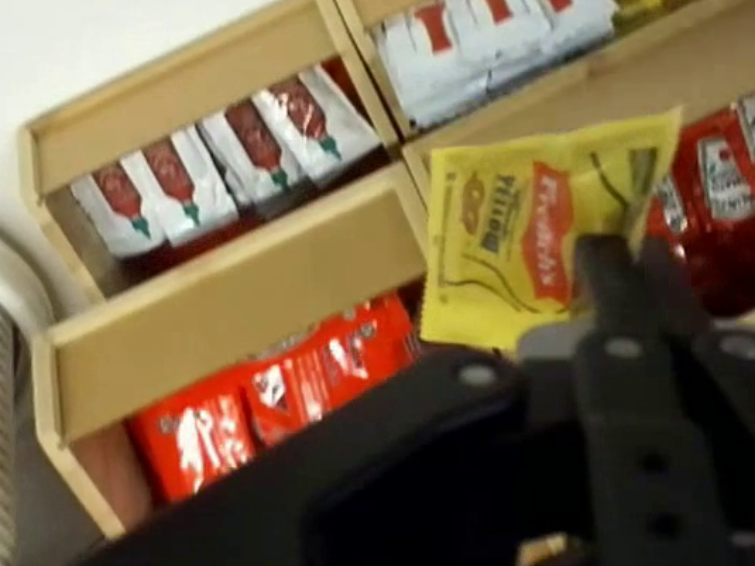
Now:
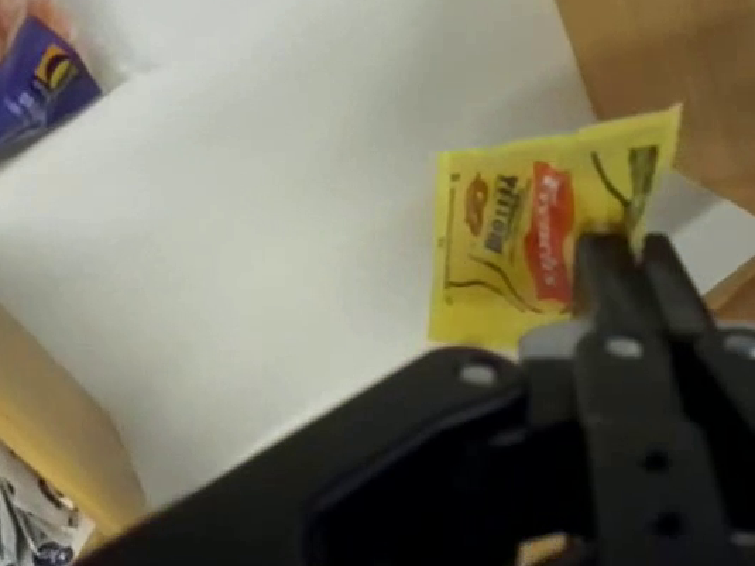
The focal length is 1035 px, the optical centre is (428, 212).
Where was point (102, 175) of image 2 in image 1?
out of view
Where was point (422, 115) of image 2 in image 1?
out of view
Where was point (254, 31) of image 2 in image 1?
out of view
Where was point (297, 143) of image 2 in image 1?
out of view
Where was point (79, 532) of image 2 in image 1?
out of view
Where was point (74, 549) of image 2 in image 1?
out of view
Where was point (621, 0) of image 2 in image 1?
out of view
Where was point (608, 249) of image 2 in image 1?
on the gripper
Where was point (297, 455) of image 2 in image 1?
on the gripper
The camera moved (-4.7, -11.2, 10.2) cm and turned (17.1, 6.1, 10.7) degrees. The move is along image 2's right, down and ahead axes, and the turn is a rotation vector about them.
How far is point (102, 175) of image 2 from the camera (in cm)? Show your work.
Same point in image 1: out of view, so can't triangulate
Depth: about 28.5 cm
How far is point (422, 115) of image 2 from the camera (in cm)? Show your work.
Same point in image 1: out of view, so can't triangulate
Depth: about 32.8 cm
